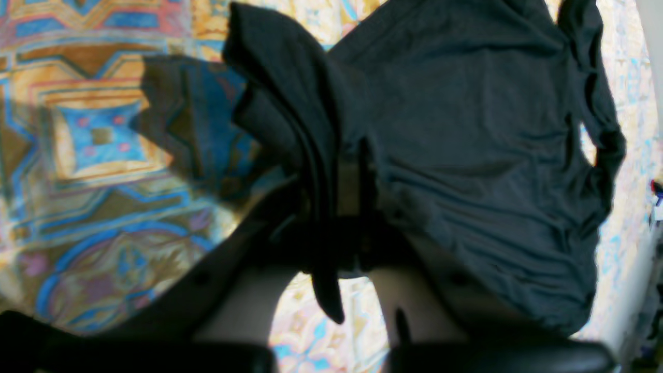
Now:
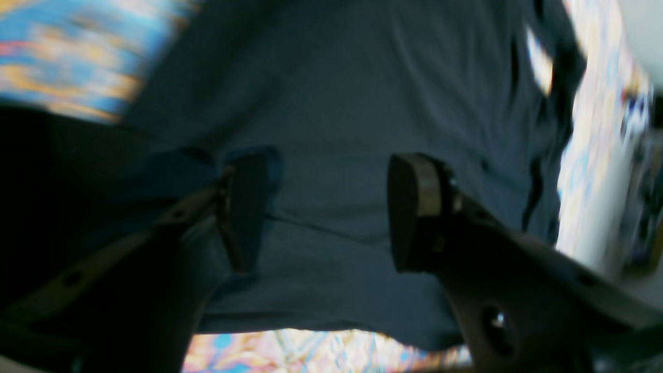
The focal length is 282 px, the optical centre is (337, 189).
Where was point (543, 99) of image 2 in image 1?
[589, 170]
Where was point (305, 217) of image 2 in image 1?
hidden
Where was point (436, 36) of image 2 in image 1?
[514, 104]
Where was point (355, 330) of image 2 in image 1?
hidden
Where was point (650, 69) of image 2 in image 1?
out of view
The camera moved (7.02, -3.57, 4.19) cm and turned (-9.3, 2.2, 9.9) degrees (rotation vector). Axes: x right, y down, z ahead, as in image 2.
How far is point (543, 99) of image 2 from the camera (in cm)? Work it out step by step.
Same point in image 1: (589, 170)
Lens distortion: small
With the camera's turn undone = (589, 170) rotated by (9.3, -2.2, -9.9) degrees = (568, 82)
Disparity in x = 568 - 543 = 25 px
Pixels from centre = 568 - 337 = 231 px
Depth = (focal length × move right - pixels from centre × move ahead) / disparity = (282 × 7.02 - 231 × 4.19) / 25 = (1979.64 - 967.89) / 25 = 1011.75 / 25 = 40.5 cm
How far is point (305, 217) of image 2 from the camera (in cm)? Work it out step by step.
Same point in image 1: hidden, so can't triangulate
Depth ≈ 20.0 cm
